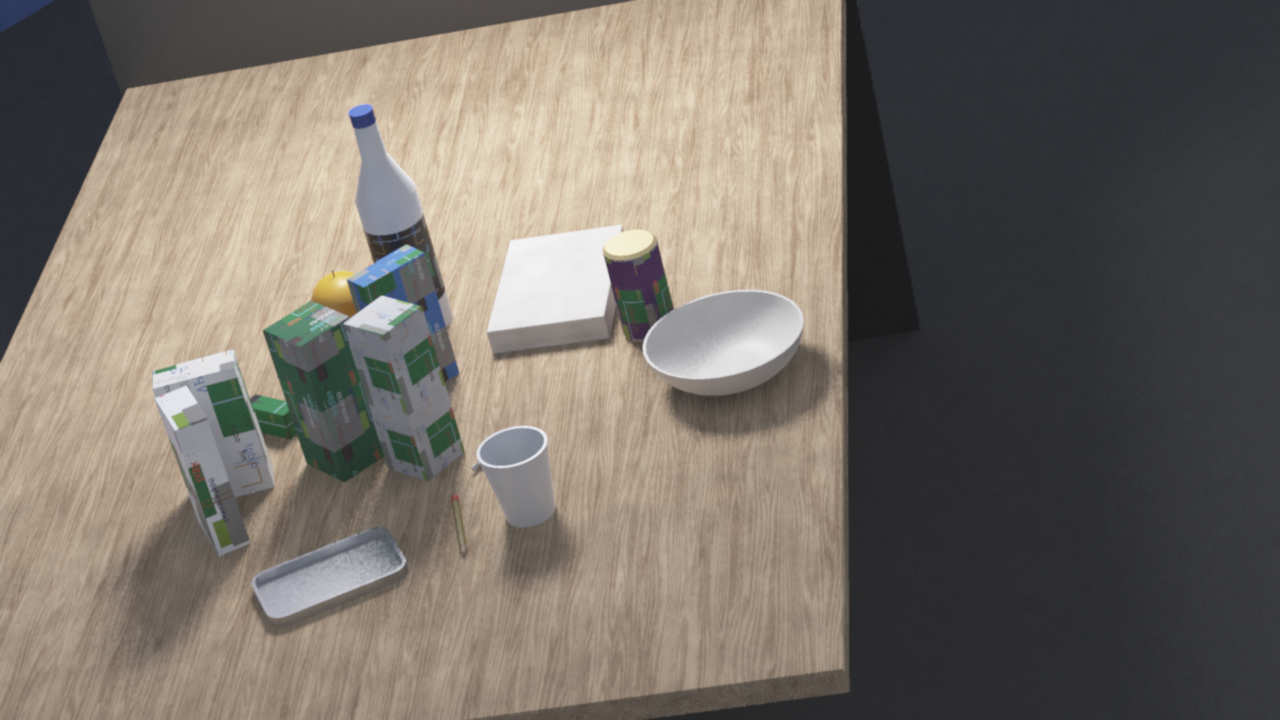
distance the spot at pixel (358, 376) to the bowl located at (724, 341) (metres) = 0.43
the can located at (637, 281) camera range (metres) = 3.39
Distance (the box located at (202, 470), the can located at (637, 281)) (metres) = 0.56
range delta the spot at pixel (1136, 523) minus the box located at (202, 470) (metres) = 0.82
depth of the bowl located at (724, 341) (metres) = 3.39
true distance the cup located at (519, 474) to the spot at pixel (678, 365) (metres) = 0.32
